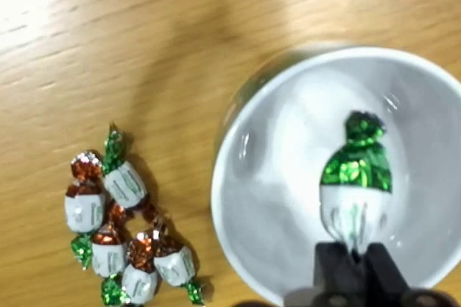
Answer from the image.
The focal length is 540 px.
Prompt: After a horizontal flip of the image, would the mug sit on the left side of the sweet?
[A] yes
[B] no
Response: B

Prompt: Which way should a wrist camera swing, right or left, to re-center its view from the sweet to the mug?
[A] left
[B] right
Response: A

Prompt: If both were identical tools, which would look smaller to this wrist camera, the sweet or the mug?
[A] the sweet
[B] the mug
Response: B

